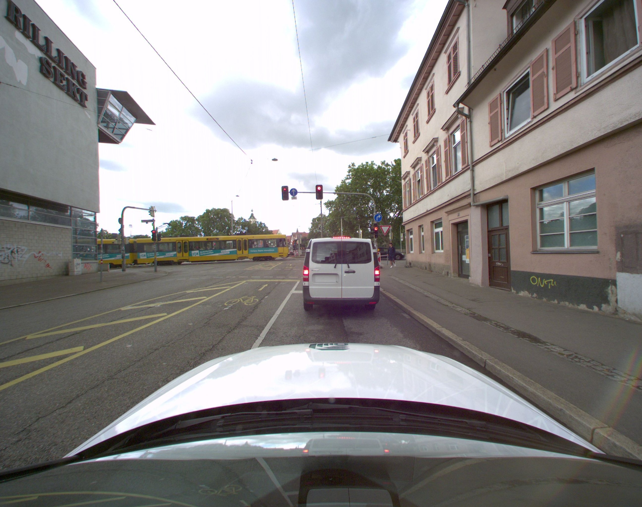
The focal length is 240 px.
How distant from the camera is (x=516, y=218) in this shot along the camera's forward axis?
24.2ft

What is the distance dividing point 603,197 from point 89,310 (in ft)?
41.9

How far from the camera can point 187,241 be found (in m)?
30.0

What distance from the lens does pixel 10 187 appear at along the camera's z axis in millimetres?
11894

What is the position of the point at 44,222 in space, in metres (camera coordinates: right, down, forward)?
(-17.47, -1.82, 14.93)

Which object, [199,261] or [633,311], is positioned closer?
[633,311]

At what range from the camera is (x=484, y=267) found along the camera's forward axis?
899 cm

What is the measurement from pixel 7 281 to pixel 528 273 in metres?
23.4

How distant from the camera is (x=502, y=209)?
27.1ft

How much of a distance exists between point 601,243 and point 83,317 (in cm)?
1196

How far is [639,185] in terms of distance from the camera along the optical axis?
14.6 feet

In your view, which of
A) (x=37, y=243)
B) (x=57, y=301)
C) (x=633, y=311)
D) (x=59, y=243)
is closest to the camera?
(x=633, y=311)

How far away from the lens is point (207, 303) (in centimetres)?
720

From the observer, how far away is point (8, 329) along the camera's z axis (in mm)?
5090

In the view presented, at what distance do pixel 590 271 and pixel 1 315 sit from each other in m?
15.1

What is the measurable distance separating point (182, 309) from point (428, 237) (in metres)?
13.0

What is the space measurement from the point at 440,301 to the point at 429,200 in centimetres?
868

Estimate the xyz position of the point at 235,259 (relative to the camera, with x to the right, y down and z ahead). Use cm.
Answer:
(-1185, 101, 3174)

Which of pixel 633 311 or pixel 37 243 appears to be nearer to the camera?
pixel 633 311

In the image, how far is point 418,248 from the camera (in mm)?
16247

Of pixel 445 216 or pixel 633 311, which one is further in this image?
pixel 445 216

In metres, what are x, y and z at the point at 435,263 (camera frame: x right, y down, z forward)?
(6.13, 0.64, 13.39)

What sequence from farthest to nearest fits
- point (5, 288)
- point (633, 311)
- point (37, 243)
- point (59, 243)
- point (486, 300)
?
point (59, 243)
point (37, 243)
point (5, 288)
point (486, 300)
point (633, 311)
